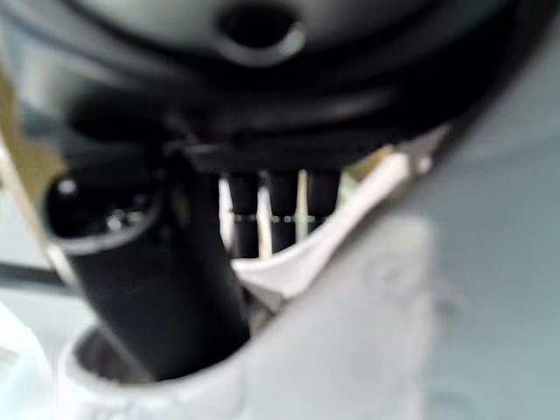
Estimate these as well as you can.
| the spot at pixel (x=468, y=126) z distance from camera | 2.4 inches |
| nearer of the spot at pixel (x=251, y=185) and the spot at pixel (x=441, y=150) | The spot at pixel (x=441, y=150) |
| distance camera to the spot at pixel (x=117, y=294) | 2.4 inches |
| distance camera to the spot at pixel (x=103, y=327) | 2.5 inches |
